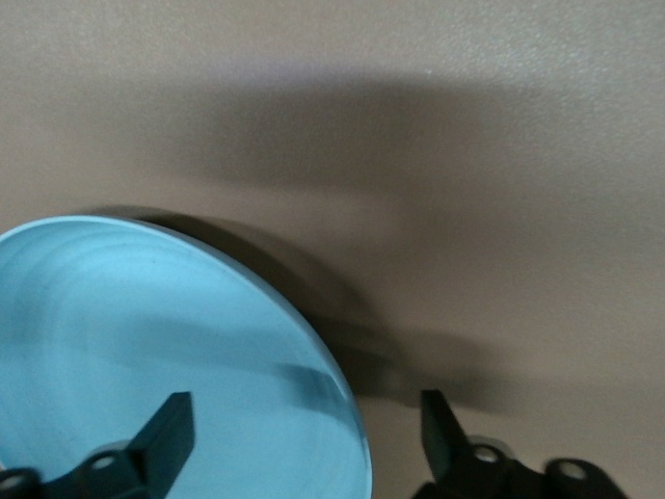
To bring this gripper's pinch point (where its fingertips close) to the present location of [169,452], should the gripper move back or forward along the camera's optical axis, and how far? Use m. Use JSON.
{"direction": "back", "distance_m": 0.036}

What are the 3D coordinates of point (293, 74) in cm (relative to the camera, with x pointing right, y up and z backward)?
(-1.4, 5.9, -13.3)

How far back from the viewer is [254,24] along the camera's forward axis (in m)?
0.131

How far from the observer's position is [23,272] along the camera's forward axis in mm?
182

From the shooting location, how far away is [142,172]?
15.9cm

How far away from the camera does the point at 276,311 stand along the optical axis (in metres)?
0.162

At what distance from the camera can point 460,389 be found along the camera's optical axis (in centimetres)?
15.9

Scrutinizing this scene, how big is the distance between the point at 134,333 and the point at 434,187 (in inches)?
5.89

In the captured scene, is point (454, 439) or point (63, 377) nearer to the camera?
point (454, 439)

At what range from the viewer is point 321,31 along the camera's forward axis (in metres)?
0.127

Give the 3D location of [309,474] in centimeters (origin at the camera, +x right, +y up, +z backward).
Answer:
(-1.2, -10.5, -18.7)

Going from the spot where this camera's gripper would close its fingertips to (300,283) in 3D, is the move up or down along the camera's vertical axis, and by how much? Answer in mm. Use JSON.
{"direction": "up", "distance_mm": 47}

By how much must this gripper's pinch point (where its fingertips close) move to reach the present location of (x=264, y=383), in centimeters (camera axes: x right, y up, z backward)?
(-2.1, 0.1, -1.4)

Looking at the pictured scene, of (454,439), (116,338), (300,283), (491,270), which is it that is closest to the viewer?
(454,439)

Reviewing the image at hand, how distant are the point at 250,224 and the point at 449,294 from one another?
8.0cm

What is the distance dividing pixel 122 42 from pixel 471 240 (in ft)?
0.469

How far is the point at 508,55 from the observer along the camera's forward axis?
11.7 centimetres

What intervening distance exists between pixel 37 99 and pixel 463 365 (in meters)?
0.199

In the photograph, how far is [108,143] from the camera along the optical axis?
159 millimetres

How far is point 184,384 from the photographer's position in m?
0.190

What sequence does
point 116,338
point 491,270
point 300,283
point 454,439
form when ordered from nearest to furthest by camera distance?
point 454,439 < point 491,270 < point 300,283 < point 116,338

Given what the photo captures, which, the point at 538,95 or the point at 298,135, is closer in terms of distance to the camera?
the point at 538,95

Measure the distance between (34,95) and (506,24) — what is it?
17.5 cm

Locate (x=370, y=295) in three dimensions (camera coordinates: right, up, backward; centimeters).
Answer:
(1.4, -1.7, -15.5)

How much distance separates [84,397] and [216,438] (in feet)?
0.251

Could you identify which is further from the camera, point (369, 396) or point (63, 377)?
point (63, 377)

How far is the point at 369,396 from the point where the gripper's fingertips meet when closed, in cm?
2.6
